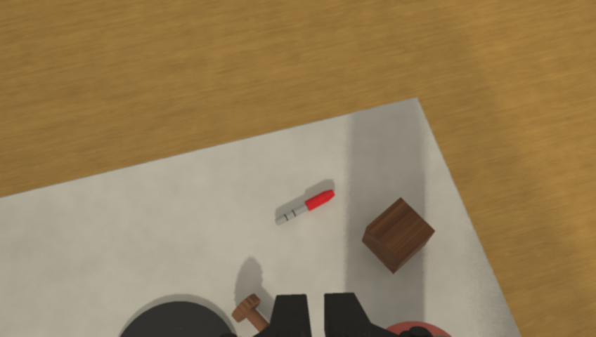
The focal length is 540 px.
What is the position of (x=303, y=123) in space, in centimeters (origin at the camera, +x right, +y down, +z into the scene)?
(1.6, -12.4, 148.4)

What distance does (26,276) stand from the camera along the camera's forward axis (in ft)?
1.428

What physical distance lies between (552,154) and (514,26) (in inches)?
16.93

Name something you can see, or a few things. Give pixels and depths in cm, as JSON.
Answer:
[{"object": "cube", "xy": [397, 235], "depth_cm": 41.2}, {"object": "plug", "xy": [306, 206], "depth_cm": 45.3}, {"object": "bolt", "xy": [250, 312], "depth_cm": 40.7}]

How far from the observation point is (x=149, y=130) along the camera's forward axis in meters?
1.473

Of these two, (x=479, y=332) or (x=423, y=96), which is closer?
(x=479, y=332)

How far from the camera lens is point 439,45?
1.596 m

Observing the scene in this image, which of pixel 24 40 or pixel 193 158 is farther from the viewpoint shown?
pixel 24 40

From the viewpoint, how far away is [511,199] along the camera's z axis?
1.391 metres

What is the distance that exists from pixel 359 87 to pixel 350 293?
1.413m

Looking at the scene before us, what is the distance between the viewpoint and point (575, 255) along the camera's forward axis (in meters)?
1.329

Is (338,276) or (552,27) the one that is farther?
(552,27)

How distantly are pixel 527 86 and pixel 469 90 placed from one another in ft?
0.545

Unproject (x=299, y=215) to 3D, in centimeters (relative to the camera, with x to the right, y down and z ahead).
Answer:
(0.1, 4.0, 45.8)

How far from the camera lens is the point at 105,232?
451 millimetres

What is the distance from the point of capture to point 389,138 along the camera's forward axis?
489mm

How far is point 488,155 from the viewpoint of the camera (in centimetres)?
144.4

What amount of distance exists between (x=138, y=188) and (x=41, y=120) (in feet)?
3.853
